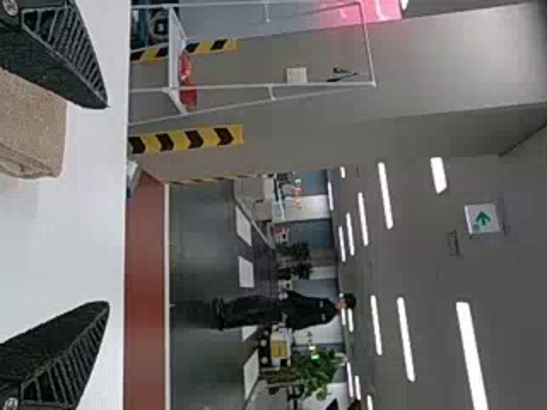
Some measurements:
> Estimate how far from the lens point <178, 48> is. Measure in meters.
2.143
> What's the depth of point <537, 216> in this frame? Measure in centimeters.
256.2
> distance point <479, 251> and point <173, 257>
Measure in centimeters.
280.8
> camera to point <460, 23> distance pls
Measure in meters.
2.290
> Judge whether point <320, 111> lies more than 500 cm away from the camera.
No
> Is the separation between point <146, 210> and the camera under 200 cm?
No
